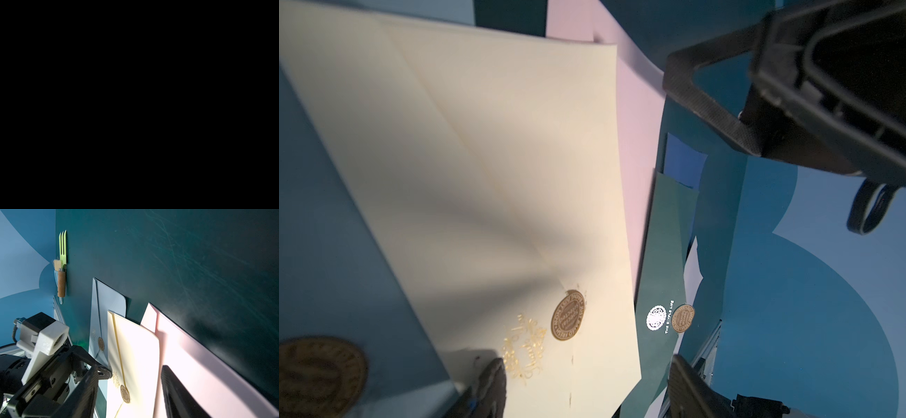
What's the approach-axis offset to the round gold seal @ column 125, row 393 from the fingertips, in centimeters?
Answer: 4.9 cm.
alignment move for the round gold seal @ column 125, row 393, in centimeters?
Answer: 0.4 cm left, 11.5 cm down.
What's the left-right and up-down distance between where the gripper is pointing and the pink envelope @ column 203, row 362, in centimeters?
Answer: 6.2 cm right, 0.7 cm up.
